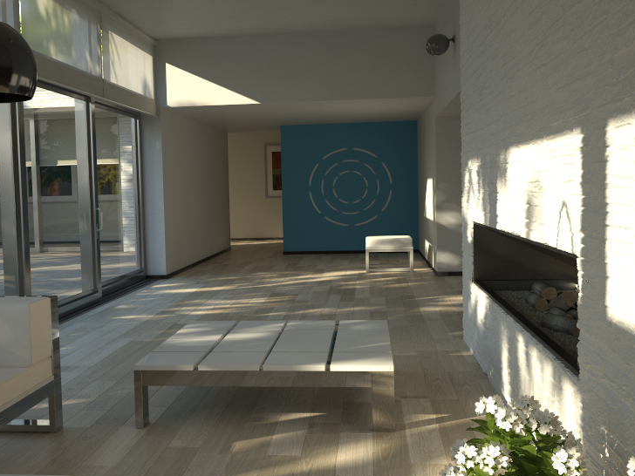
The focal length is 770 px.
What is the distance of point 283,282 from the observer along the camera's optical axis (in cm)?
925

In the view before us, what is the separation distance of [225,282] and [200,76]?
2614mm

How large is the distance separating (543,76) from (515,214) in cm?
83

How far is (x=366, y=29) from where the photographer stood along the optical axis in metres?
9.50

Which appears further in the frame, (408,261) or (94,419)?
(408,261)

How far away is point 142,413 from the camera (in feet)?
11.9

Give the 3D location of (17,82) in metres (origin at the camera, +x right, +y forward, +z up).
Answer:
(-0.72, 1.83, 0.38)

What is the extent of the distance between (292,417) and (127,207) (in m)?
6.03

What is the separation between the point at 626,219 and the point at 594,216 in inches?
11.2

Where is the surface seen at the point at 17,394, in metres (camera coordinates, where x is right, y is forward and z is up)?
(-1.26, 3.18, -0.66)

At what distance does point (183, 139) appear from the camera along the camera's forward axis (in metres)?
10.9

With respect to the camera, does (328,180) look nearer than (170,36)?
No

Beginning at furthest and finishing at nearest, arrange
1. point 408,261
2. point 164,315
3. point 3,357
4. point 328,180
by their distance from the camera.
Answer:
point 328,180 > point 408,261 > point 164,315 > point 3,357

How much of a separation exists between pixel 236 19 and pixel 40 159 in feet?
10.4

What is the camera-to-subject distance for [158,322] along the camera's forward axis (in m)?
6.62

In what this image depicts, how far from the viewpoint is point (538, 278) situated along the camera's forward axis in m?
5.13

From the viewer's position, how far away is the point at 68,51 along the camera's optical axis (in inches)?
269

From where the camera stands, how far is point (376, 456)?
3.24 metres

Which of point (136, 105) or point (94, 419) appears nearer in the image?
point (94, 419)

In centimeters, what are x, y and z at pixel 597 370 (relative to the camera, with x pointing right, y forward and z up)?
(83, 236, -39)

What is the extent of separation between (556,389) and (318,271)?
7608 mm

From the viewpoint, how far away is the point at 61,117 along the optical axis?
23.1 ft

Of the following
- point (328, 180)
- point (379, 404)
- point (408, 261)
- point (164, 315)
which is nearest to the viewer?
point (379, 404)
